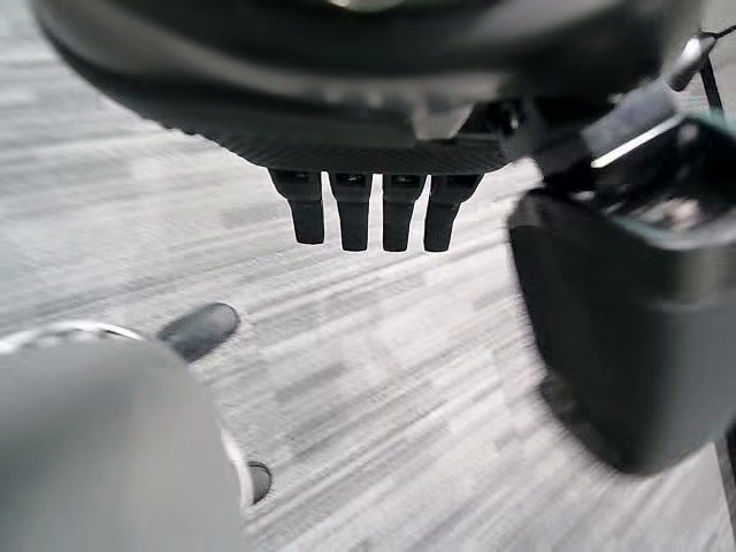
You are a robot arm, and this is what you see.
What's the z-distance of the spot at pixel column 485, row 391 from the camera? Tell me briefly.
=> About 767mm.
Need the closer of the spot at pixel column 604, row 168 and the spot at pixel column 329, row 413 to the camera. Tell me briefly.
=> Looks like the spot at pixel column 604, row 168.
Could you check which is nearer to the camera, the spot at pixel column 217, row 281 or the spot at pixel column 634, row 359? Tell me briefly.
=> The spot at pixel column 634, row 359.
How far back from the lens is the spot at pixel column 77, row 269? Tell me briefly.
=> Around 488mm.
